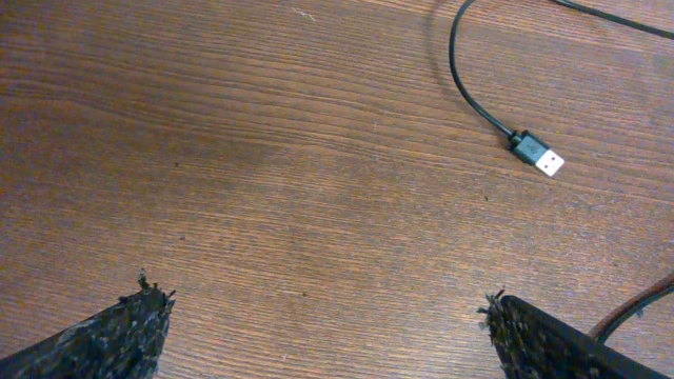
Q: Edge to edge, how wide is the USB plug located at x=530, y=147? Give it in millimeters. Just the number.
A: 16
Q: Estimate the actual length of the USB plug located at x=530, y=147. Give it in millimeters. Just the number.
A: 35
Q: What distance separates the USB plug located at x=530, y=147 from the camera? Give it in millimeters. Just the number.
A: 206
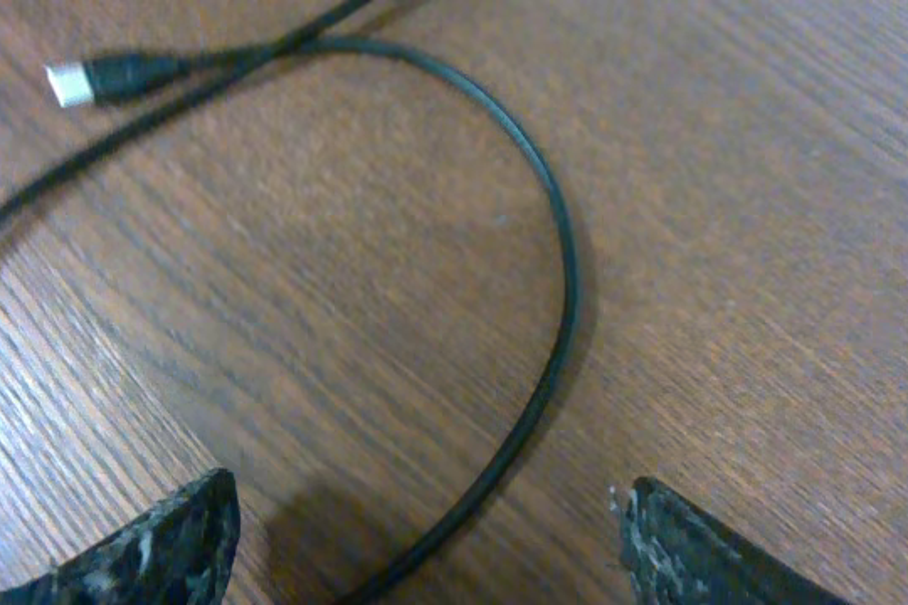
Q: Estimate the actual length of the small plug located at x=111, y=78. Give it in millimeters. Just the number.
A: 33
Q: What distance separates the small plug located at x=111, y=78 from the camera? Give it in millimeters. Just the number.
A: 133
